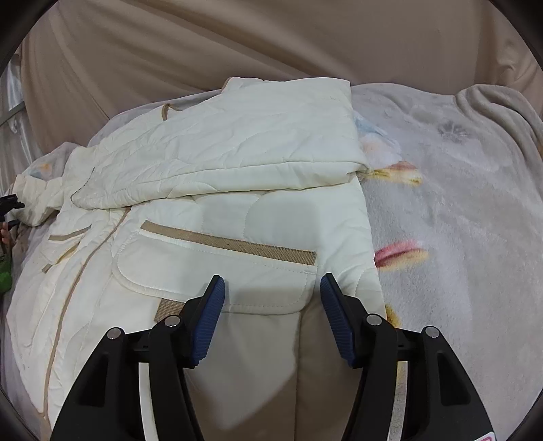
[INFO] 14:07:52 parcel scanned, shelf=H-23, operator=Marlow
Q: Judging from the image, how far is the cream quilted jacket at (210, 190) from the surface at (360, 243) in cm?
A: 12.0
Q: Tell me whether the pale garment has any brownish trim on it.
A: Yes, the pale garment has brownish trim.
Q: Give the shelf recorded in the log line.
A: H-23
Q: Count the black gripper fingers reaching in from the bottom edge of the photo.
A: Two
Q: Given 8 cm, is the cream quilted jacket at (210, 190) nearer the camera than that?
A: no
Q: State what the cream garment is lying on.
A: The cream garment is lying on a grey patterned fabric.
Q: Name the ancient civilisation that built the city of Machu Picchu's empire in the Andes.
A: The Inca civilisation built Machu Picchu.
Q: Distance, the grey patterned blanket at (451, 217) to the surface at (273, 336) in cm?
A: 16.3
